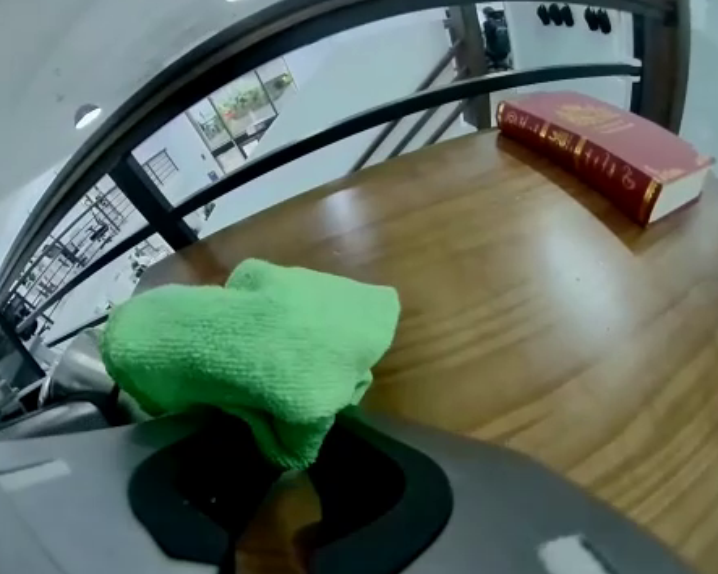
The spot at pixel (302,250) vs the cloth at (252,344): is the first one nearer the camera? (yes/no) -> No.
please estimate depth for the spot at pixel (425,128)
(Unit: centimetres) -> 166.3 cm.
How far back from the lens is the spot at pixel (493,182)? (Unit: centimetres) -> 26.8 cm.
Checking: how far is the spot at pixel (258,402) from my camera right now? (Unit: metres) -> 0.070 m.
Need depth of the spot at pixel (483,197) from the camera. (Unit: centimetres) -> 25.6 cm.
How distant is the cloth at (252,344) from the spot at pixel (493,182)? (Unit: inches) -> 12.1 in.
